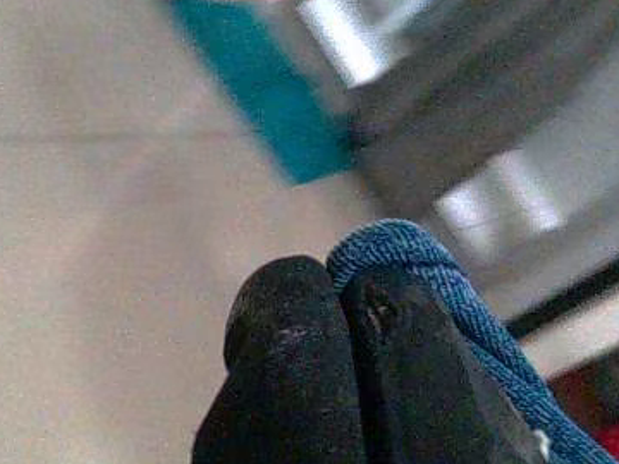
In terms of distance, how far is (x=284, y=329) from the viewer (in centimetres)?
7.2

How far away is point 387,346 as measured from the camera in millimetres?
74

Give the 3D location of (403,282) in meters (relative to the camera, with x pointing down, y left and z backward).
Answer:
(0.006, -0.011, -0.085)

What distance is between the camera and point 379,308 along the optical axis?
8.1cm

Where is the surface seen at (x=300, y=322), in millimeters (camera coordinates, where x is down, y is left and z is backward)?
(10, 1, -73)

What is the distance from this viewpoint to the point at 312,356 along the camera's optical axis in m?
0.07

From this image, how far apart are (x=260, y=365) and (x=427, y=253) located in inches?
1.63

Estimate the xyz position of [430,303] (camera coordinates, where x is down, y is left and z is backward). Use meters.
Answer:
(0.008, -0.014, -0.081)

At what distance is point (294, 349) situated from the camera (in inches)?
2.72

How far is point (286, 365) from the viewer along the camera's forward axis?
2.66 inches

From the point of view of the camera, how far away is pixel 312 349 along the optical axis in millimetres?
69

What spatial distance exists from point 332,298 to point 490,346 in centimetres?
3.2

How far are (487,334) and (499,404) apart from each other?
3.5cm

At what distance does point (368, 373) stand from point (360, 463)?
13 mm

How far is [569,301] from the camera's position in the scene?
664 millimetres

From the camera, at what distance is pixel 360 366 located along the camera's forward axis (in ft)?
0.24
